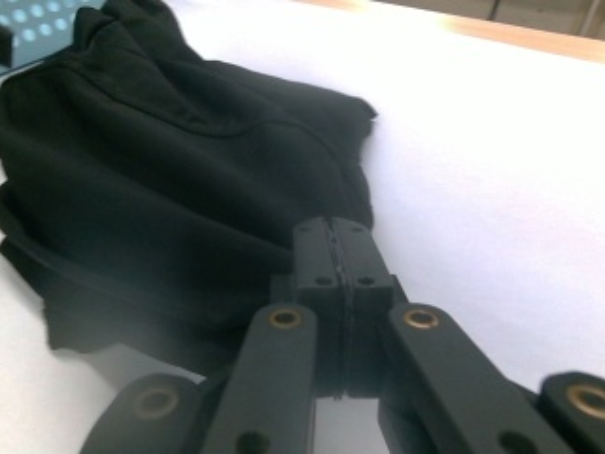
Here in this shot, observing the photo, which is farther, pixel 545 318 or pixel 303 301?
pixel 545 318

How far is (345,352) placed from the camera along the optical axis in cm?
8.2

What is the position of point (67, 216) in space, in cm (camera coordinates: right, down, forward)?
(-10.2, -0.4, 17.4)

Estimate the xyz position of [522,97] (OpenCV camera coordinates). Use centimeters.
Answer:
(14.9, -8.8, 28.1)

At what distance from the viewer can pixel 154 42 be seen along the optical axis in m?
0.233

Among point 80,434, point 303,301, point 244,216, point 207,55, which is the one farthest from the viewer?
point 207,55

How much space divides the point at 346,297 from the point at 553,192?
181 mm

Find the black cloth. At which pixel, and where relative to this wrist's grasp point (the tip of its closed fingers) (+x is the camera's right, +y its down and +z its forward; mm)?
(174,178), offset (-63, -28, 70)

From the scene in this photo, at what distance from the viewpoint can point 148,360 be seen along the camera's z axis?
153mm

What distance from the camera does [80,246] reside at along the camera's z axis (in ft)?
0.563

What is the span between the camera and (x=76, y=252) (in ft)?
0.564

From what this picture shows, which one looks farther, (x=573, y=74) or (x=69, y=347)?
(x=573, y=74)

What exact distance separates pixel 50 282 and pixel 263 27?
1.045 feet

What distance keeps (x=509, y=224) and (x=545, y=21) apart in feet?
4.536

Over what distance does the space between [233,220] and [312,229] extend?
0.072 m

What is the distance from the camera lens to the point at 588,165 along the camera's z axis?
0.227 meters

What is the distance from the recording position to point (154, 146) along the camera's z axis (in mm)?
184

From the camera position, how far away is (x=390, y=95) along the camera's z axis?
29.1 centimetres
